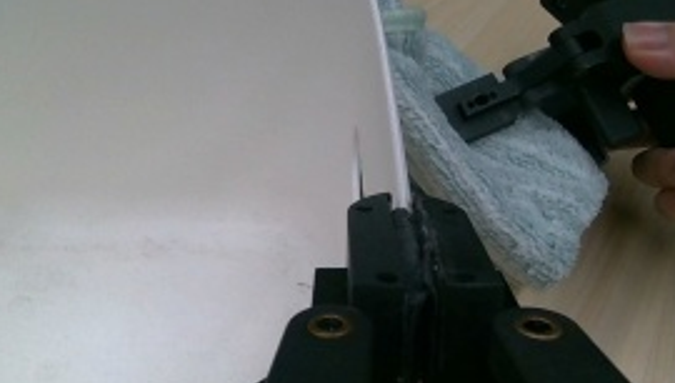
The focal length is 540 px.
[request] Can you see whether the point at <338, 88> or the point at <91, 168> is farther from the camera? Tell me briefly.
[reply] Farther: the point at <91, 168>
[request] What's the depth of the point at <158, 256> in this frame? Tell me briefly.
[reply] Around 26.2 cm.
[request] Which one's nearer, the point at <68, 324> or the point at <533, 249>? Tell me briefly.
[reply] It looks like the point at <533, 249> is nearer.
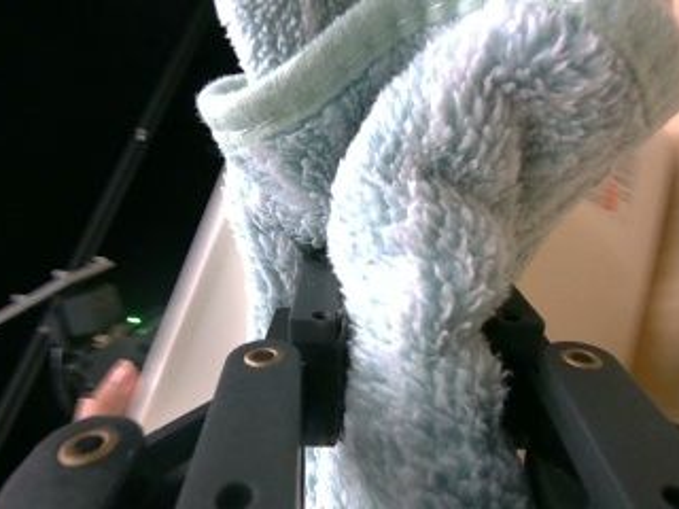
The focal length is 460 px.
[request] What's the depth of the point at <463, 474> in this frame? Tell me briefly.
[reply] Around 6.4 cm.
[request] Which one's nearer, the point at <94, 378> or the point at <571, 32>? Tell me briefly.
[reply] It looks like the point at <571, 32> is nearer.
